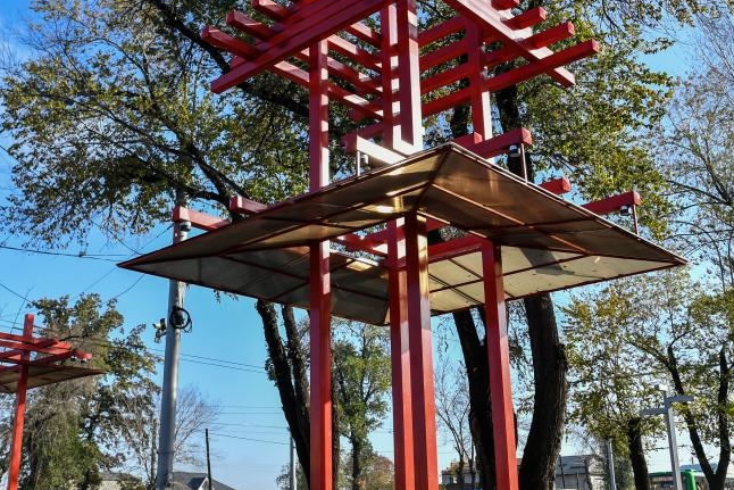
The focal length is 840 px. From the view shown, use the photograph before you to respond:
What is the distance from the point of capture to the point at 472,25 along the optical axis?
286 inches

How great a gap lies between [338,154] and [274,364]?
4.02m

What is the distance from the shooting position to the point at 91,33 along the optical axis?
1707 centimetres

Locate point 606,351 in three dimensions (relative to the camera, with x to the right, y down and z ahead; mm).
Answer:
(7223, 3225, 25181)

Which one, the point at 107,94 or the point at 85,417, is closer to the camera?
the point at 107,94

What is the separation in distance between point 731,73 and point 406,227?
1618 centimetres

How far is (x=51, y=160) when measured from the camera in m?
16.6

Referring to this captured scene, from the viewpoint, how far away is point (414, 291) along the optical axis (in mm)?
6040

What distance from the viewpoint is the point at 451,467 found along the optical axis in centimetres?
6008

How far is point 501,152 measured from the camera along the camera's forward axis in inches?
251

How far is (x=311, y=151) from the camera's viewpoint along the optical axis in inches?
285

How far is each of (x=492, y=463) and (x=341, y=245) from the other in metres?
4.98

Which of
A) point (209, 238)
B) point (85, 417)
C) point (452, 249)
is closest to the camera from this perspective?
point (209, 238)

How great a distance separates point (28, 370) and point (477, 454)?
22.3ft

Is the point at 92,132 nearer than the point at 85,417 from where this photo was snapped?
Yes

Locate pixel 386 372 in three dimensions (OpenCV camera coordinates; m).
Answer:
(1.17, 7.43, 48.88)

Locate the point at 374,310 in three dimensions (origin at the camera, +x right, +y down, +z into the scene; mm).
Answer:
(77, 677, 8613)

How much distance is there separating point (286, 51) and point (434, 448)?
11.6 feet

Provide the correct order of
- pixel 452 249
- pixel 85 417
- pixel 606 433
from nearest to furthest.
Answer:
1. pixel 452 249
2. pixel 606 433
3. pixel 85 417

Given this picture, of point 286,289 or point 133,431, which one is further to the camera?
point 133,431

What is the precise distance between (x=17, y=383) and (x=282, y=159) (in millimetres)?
6081

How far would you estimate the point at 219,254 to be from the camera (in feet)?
22.2

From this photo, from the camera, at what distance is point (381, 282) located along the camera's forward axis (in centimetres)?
793
